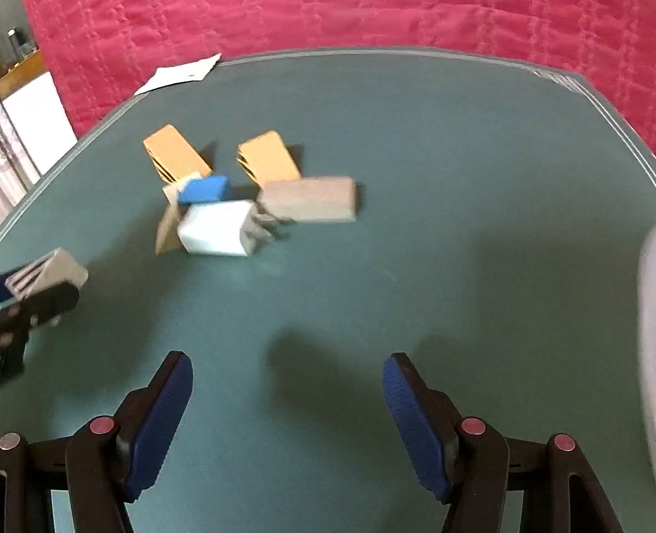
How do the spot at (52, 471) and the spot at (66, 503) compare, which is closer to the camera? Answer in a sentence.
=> Checking the spot at (52, 471) against the spot at (66, 503), the one with less depth is the spot at (52, 471).
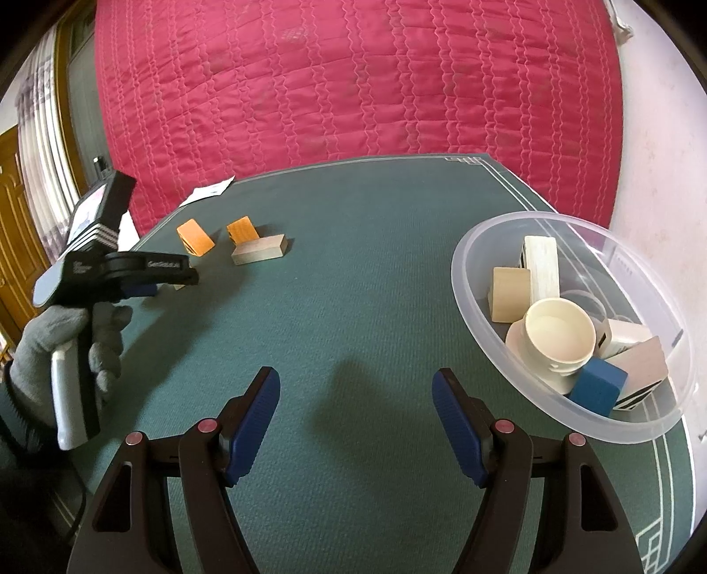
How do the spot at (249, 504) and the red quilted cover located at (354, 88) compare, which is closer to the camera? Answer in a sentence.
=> Checking the spot at (249, 504) against the red quilted cover located at (354, 88), the one with less depth is the spot at (249, 504).
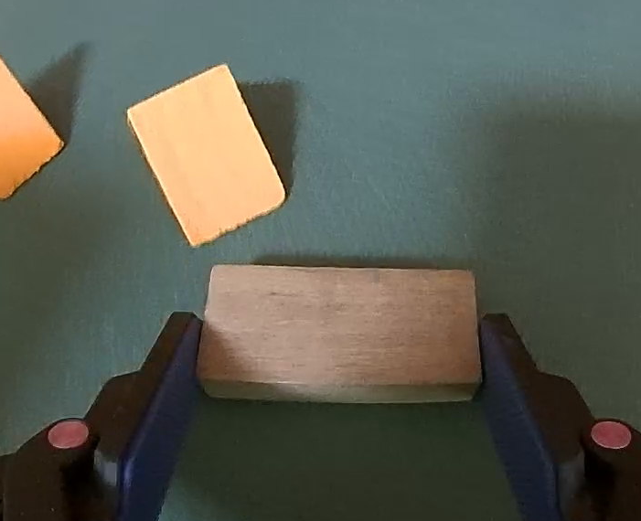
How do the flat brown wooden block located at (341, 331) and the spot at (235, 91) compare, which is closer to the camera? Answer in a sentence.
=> Checking the flat brown wooden block located at (341, 331) against the spot at (235, 91), the one with less depth is the flat brown wooden block located at (341, 331).
